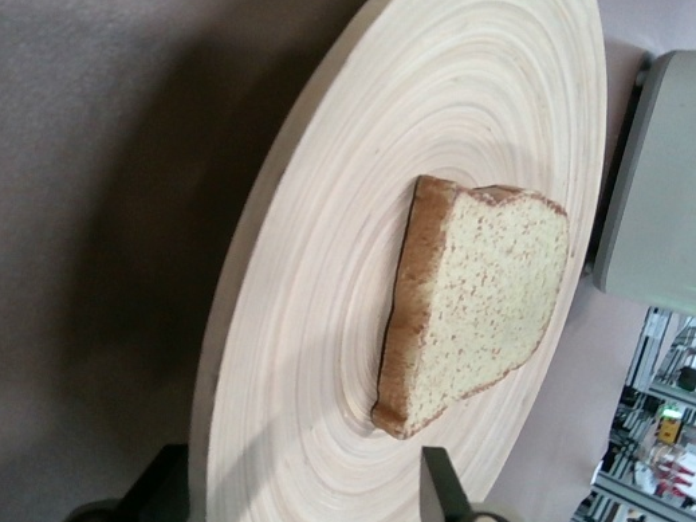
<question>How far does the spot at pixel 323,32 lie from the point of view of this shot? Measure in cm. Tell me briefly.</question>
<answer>17.4 cm or so.</answer>
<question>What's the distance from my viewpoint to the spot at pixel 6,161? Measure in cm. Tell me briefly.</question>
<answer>11.0 cm, roughly.</answer>
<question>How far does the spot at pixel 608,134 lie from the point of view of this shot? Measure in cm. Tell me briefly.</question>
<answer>Approximately 48.6 cm.</answer>
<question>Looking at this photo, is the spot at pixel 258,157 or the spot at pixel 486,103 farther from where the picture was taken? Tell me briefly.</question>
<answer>The spot at pixel 486,103, I'd say.</answer>
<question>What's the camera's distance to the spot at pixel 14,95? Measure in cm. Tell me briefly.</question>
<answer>10.9 cm, roughly.</answer>
